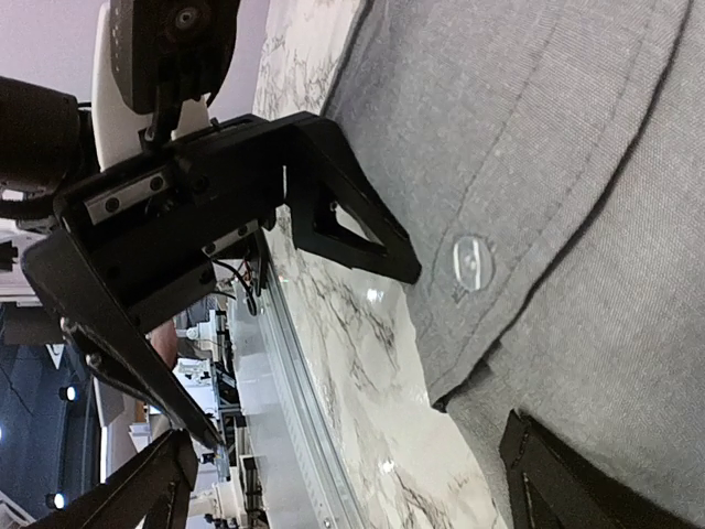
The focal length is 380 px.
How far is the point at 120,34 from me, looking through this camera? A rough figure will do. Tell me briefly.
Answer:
Seen from the camera, the point at 120,34 lies at a depth of 8 centimetres.
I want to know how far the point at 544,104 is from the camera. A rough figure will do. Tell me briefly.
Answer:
Along the camera's viewing axis, the point at 544,104 is 9 centimetres out.
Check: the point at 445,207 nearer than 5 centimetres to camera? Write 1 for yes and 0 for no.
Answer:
0
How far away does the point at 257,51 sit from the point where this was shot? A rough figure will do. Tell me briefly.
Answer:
The camera sees the point at 257,51 at a depth of 55 centimetres.
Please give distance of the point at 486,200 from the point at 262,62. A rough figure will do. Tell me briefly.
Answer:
The distance from the point at 486,200 to the point at 262,62 is 52 centimetres.
